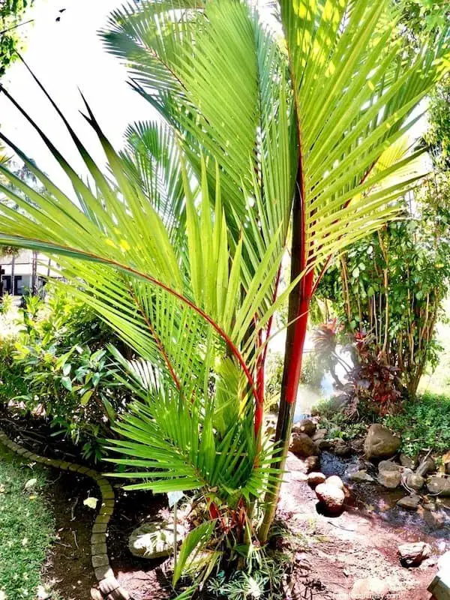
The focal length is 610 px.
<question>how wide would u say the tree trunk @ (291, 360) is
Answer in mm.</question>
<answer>Roughly 84 mm.</answer>
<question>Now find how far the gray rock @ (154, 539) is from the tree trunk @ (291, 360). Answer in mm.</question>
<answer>Roughly 1784 mm.</answer>
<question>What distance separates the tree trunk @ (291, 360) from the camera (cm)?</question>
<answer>Roughly 337 cm.</answer>
